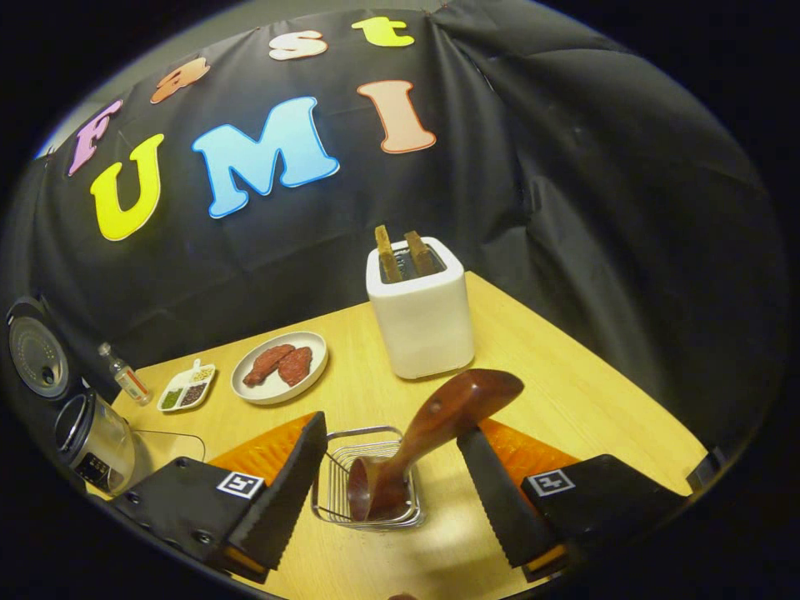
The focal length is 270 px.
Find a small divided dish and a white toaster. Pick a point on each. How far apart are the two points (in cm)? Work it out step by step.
Small divided dish: at (187, 387), depth ~ 43.8 cm
White toaster: at (422, 312), depth ~ 30.2 cm
Difference in the image plane ~ 52.3 cm
Depth difference = 43.8 - 30.2 = 13.6 cm
Total distance = sqrt(difference in the image plane**2 + depth difference**2) = sqrt(52.3**2 + 13.6**2) = 54.0 cm
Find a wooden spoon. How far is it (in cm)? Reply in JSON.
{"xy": [431, 433], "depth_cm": 10.7}
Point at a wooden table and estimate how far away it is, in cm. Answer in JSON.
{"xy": [588, 391], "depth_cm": 24.3}
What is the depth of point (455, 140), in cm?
65.8
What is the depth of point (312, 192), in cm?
61.9
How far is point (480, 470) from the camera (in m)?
0.091
